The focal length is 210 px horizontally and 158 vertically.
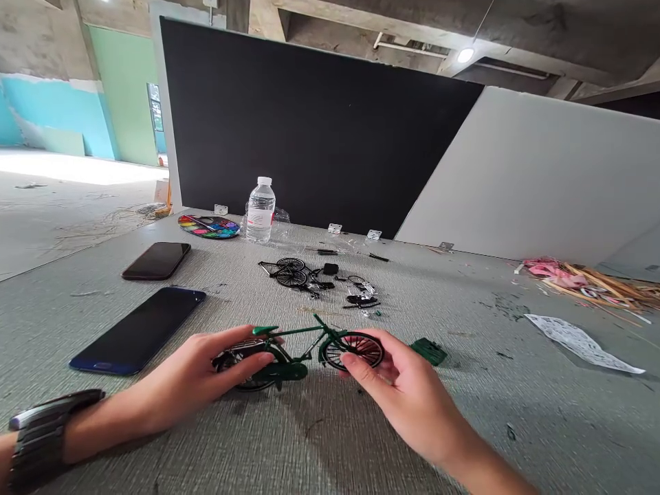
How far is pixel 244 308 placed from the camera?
346mm

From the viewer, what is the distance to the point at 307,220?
0.776 m

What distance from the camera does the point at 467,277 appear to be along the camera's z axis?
67.0cm

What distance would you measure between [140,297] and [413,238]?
829 mm

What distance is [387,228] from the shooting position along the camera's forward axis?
81.2cm

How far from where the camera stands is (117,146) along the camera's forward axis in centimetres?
391.0

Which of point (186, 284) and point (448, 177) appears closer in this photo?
point (186, 284)

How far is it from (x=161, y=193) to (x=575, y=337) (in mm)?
3166

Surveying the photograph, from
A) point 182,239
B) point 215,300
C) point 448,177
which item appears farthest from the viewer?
point 448,177

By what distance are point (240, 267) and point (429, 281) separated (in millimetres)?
473

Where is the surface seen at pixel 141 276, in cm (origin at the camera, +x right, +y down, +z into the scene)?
(-33.8, 6.8, 35.7)

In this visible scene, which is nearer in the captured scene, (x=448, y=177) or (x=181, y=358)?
(x=181, y=358)

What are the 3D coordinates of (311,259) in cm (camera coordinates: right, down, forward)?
(-4.9, 4.0, 54.3)

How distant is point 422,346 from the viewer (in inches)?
13.68

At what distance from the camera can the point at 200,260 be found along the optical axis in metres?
0.445

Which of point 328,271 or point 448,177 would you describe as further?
point 448,177

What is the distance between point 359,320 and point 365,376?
169mm

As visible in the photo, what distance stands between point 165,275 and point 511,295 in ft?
2.755

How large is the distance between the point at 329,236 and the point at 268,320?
46.2cm

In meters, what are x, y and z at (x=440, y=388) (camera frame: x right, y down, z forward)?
(0.101, 0.173, 0.210)

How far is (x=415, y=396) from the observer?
7.77 inches

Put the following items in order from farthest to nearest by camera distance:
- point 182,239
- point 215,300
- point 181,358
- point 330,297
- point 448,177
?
point 448,177
point 182,239
point 330,297
point 215,300
point 181,358

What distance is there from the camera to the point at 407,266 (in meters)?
0.637
